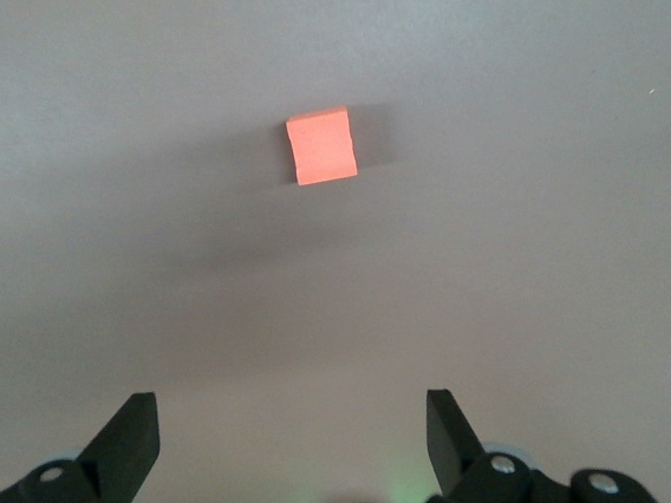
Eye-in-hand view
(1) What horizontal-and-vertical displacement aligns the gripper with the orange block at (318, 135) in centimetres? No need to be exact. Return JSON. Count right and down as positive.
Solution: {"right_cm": 1, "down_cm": -12}
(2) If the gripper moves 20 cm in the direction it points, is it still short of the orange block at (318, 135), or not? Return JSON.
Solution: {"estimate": true}
